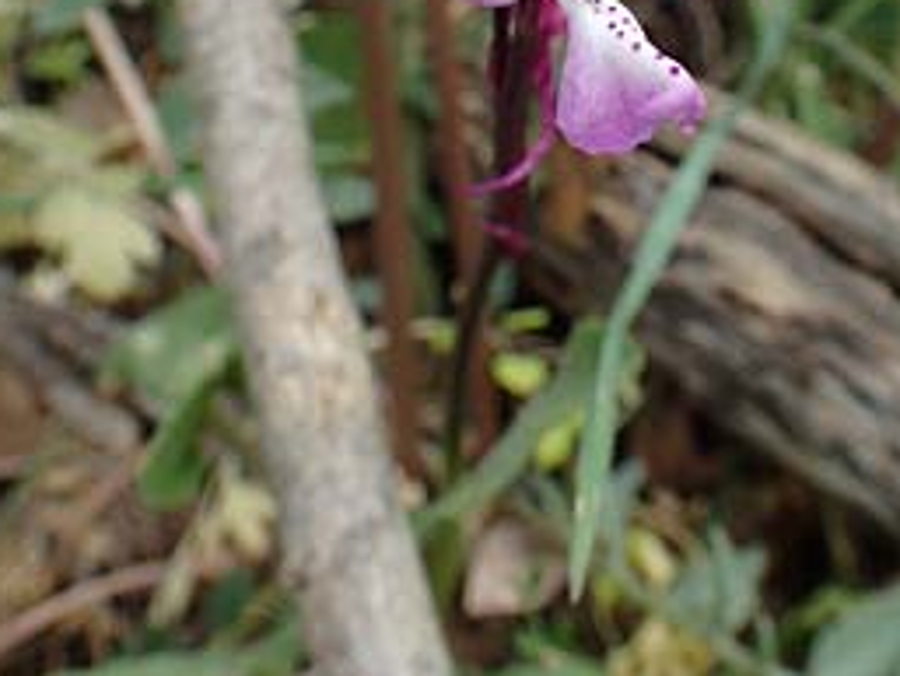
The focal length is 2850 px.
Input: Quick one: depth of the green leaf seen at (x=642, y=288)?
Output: About 22.6 centimeters from the camera.
